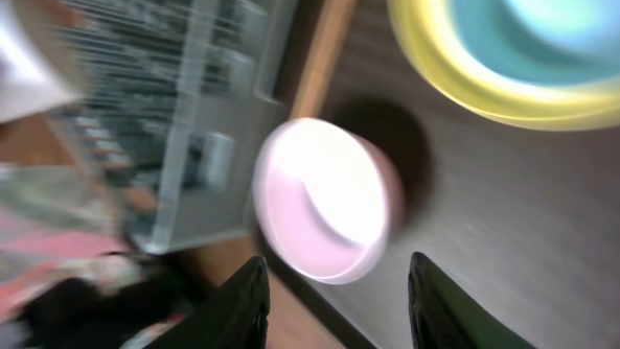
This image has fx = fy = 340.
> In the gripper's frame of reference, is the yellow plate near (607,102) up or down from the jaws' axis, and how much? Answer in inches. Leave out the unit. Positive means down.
-1.0
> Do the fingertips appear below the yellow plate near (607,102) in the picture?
yes
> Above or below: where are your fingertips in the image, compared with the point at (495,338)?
above
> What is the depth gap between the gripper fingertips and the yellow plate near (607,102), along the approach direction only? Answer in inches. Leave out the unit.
4.0
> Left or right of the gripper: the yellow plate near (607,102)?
right
